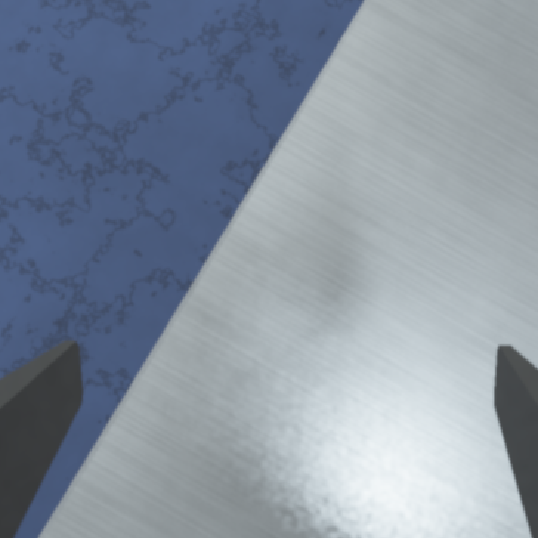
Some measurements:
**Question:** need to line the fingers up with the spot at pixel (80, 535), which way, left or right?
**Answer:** Confirmed: left.

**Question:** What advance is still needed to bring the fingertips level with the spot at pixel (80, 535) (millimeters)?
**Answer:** 75 millimetres.

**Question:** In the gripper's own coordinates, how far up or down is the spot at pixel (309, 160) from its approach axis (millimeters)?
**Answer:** Approximately 12 millimetres up.

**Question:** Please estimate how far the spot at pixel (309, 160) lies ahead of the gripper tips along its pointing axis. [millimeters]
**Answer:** 138 millimetres in the pointing direction.

